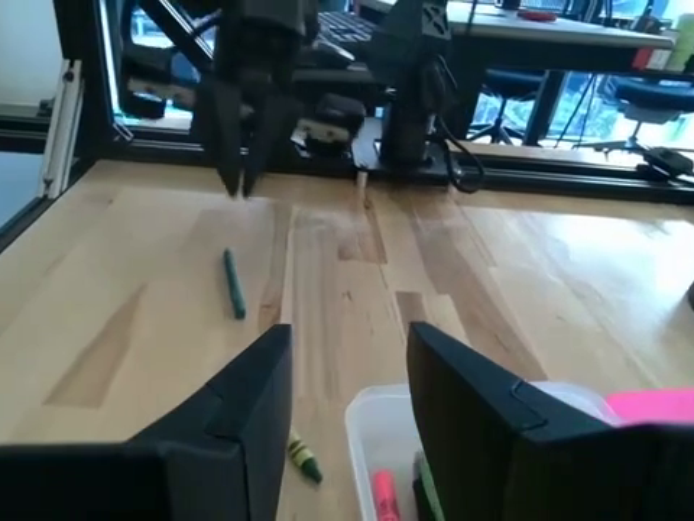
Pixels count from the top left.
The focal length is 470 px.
> Seen from the camera, would moving leftward make the gripper's sideways miss of the dark green crayon at (234, 291) worse?
no
> To check whether a tray fits between them, you run a ruler from the dark green crayon at (234, 291) toward the pink marker at (383, 478). Which way in the picture does it point, left or right?
right
> With one ping from a sonar on the camera, would it pick up the echo off the dark green crayon at (234, 291) after the one off the pink marker at (383, 478)?
yes
